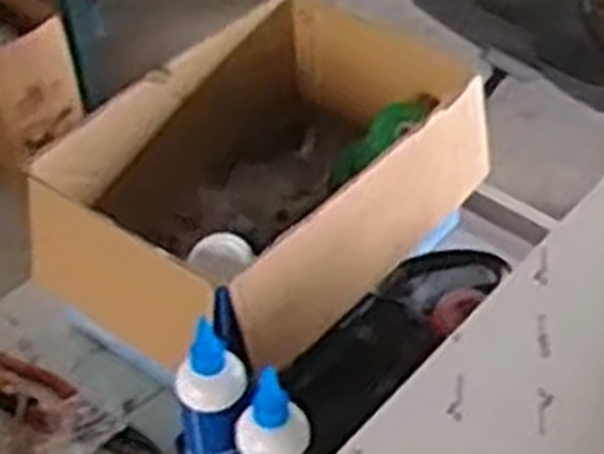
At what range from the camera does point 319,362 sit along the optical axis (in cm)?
92.3

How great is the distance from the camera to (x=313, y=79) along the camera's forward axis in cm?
105.3

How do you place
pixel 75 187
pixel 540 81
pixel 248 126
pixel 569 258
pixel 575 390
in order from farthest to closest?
1. pixel 540 81
2. pixel 248 126
3. pixel 75 187
4. pixel 569 258
5. pixel 575 390

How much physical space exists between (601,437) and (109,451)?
0.372 meters

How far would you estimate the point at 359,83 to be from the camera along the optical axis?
3.576ft

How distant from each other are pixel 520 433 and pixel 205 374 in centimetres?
21.3

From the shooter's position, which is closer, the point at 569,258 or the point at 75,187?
the point at 569,258

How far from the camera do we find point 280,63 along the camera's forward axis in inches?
40.25

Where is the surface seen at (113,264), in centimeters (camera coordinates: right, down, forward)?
(-15.8, 3.2, 96.3)

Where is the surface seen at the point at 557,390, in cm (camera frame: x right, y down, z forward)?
(15.9, 10.1, 70.6)

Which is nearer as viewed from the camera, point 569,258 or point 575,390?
point 575,390

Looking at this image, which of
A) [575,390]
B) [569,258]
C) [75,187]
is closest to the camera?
[575,390]

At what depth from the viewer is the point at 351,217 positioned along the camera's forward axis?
0.846 m

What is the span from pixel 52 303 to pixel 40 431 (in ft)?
0.395

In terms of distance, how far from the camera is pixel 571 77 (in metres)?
1.798

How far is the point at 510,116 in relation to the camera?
186.3 centimetres

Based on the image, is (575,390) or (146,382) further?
(146,382)

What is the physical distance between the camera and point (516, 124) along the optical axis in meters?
1.865

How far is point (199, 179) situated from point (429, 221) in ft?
0.718

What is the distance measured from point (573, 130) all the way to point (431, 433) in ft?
3.985

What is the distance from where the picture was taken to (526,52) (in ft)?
6.021

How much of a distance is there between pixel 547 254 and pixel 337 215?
0.505 feet

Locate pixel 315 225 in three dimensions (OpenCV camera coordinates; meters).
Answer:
(0.010, -0.001, 0.827)
